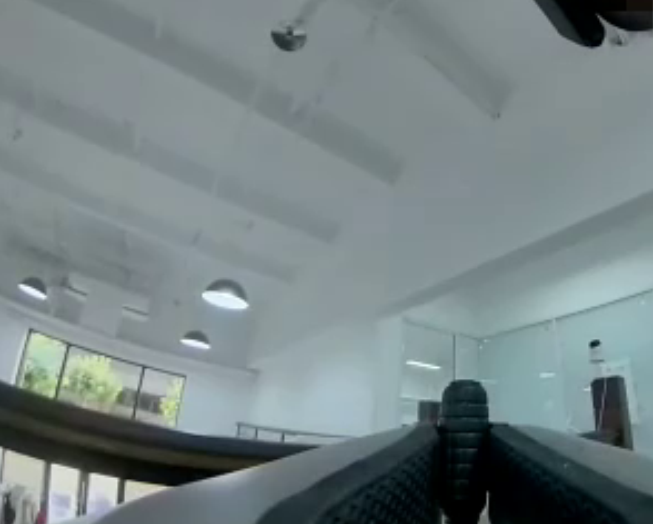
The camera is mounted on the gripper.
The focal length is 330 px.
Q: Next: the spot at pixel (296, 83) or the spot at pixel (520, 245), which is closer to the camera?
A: Looks like the spot at pixel (520, 245).
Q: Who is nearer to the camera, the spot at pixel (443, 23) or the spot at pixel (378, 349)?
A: Looks like the spot at pixel (443, 23).
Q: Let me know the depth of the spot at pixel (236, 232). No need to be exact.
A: Somewhere near 6.0 meters.
